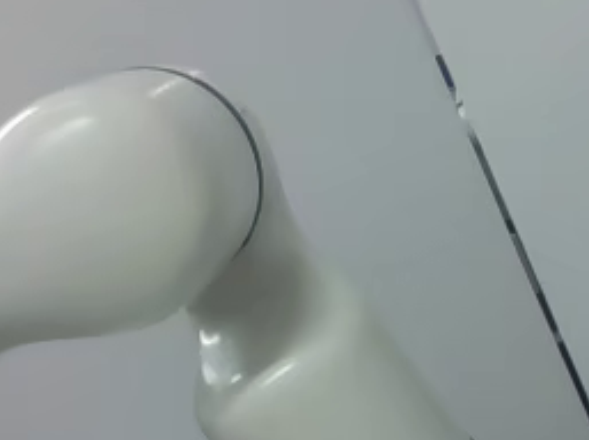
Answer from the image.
Kindly provide the distance between the surface at (x=436, y=129) and the surface at (x=406, y=106). Answer in millimetres. A rough figure will do. Leave out the unit. -> 24
Give the depth of the surface at (x=415, y=248) relative to the camera. Answer in millimetres. A rough figure will do. Leave out the unit. -> 895
How long would a straight line from the surface at (x=248, y=390) to the surface at (x=415, y=248) be? Answer in millimetres. A rough figure will do. Leave out the unit. -> 491
For this image, determine the depth of the surface at (x=587, y=397). Answer in millimetres. A rough figure will do. Leave out the unit. -> 908
